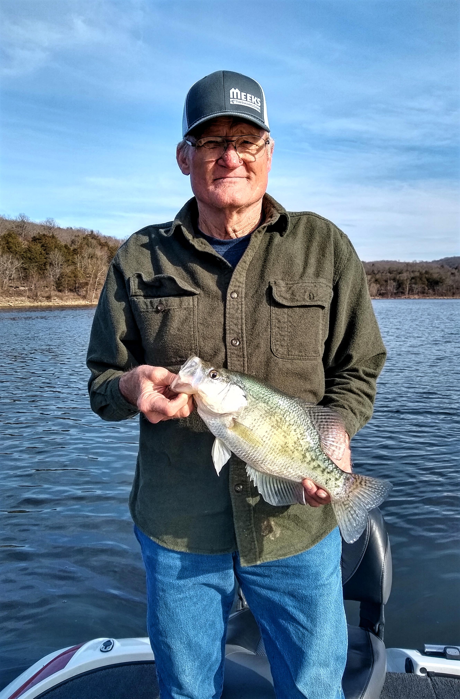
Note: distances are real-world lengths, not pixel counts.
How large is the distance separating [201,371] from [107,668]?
2.68 metres

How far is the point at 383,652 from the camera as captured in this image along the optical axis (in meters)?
3.54

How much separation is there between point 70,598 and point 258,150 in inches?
256

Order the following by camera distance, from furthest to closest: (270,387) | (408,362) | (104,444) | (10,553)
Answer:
(408,362)
(104,444)
(10,553)
(270,387)

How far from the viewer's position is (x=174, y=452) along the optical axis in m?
2.81

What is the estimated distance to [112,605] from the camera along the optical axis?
7.02 m

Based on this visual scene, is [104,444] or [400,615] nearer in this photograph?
[400,615]

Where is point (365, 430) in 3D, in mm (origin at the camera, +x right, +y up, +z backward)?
(3739, -2232, -14875)

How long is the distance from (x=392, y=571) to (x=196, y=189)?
3.20 meters

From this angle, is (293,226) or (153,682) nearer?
(293,226)

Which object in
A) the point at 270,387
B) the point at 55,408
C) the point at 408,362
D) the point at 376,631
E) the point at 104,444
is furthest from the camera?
the point at 408,362

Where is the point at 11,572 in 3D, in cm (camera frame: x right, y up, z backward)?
(-314, -322, -775)

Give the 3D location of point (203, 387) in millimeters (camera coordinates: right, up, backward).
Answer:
(-125, -178, -2506)

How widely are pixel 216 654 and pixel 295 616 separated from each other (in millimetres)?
531

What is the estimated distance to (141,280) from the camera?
2.92m

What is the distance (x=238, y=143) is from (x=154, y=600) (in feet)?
7.94

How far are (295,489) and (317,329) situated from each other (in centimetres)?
83

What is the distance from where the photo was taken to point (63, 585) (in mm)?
7383

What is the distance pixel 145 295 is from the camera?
9.53 ft

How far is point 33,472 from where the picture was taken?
11.8m

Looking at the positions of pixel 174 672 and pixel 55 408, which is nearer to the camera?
pixel 174 672

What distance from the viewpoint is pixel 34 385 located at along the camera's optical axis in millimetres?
21734

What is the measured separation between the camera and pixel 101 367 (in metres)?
3.10
